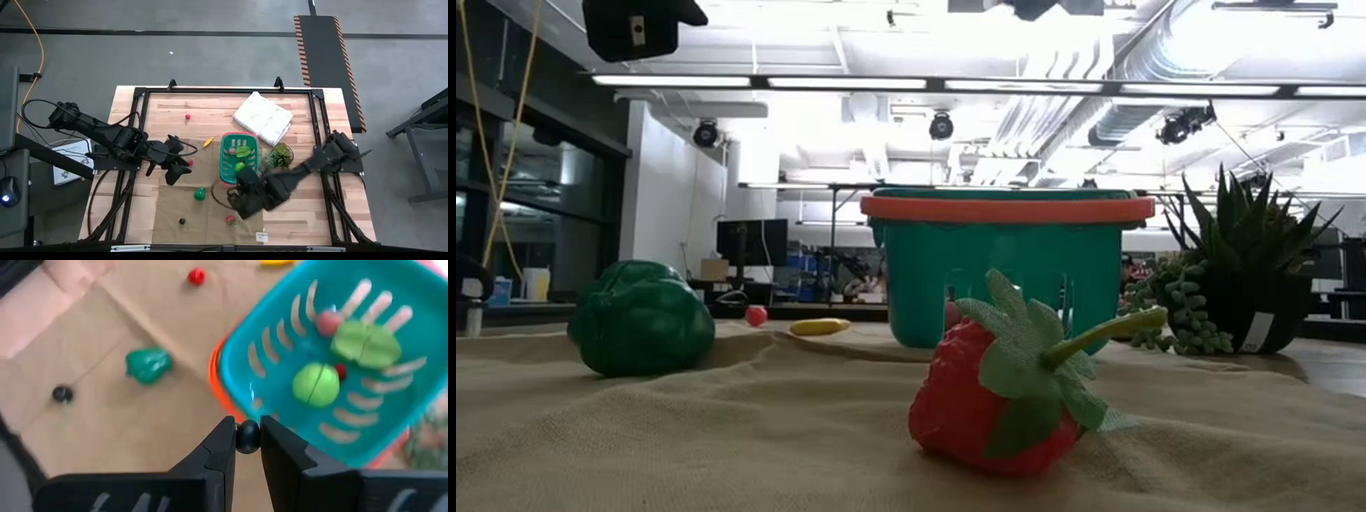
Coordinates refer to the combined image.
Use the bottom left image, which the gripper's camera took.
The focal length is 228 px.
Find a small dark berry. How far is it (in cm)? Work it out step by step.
Location: (246, 437)
Opposite edges: (248, 419), (248, 453)
Size in pixels = 453 - 419 = 34 px
Real size ≈ 1.5 cm
Depth = focal length × real size / size in pixels = 228 × 1.5 / 34 = 10.1 cm
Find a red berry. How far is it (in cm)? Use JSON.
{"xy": [338, 371], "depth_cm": 27.6}
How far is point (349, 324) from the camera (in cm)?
27.0
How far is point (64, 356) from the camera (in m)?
0.34
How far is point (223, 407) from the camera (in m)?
0.30
